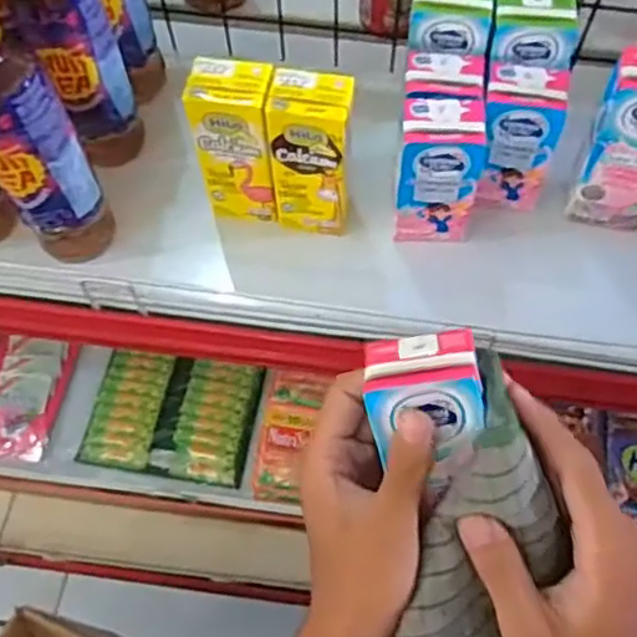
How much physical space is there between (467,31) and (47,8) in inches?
10.04

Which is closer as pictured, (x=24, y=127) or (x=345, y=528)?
(x=345, y=528)

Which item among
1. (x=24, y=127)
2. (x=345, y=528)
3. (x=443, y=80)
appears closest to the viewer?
(x=345, y=528)

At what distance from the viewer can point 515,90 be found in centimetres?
44.4

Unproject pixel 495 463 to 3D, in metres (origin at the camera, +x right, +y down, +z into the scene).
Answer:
(0.078, 0.062, 0.313)

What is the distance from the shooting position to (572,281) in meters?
0.509

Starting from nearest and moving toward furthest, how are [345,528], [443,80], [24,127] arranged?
1. [345,528]
2. [24,127]
3. [443,80]

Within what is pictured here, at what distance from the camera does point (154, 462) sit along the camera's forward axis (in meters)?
0.758

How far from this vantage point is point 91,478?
2.466 ft

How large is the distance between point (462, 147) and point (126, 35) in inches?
10.70

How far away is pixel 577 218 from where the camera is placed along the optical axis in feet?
1.719

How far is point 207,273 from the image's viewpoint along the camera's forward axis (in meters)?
0.519

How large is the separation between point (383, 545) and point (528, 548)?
7.0 centimetres

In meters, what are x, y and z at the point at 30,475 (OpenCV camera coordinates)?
(-0.290, 0.159, 0.761)

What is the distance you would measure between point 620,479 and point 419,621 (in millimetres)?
464

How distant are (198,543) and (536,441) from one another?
834 millimetres

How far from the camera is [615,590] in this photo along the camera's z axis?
329 millimetres

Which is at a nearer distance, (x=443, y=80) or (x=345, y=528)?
(x=345, y=528)

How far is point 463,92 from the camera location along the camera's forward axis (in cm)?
44.6

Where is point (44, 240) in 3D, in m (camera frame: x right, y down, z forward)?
(-0.187, -0.054, 0.509)

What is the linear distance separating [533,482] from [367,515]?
77 millimetres

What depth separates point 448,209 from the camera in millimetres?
490
